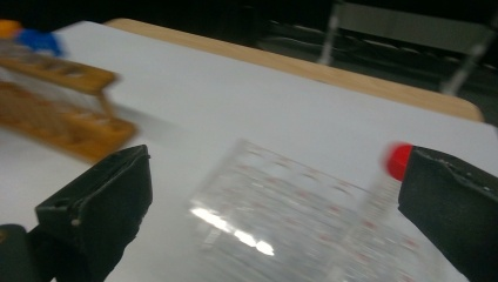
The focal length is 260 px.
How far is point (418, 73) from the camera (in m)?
1.646
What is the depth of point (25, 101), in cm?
26.1
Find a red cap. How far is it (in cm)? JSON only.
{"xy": [396, 161], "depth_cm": 13.1}
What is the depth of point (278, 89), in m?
0.402
